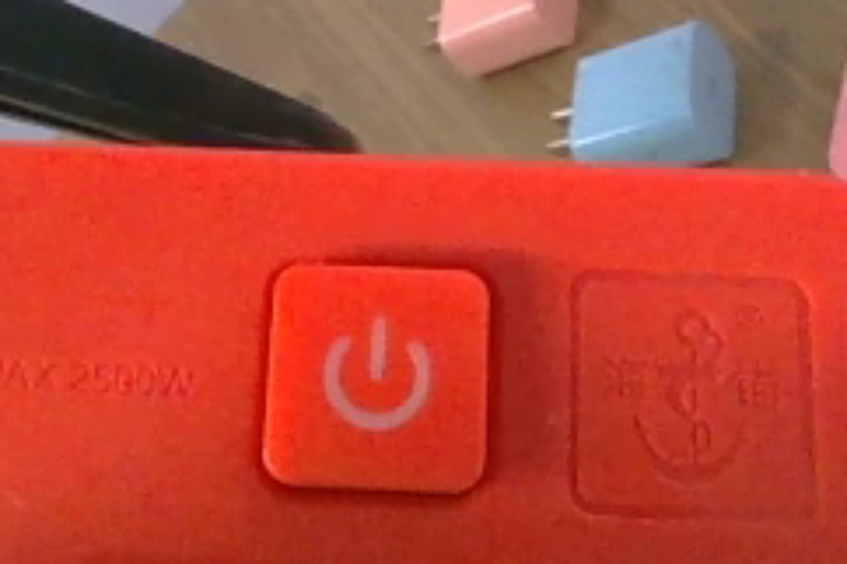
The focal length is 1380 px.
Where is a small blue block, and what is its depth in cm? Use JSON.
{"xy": [656, 99], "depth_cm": 40.5}
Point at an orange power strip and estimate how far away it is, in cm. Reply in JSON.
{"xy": [355, 544], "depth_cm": 7.2}
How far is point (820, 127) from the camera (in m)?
0.396
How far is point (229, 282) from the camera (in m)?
0.076
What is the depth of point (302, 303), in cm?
7.4
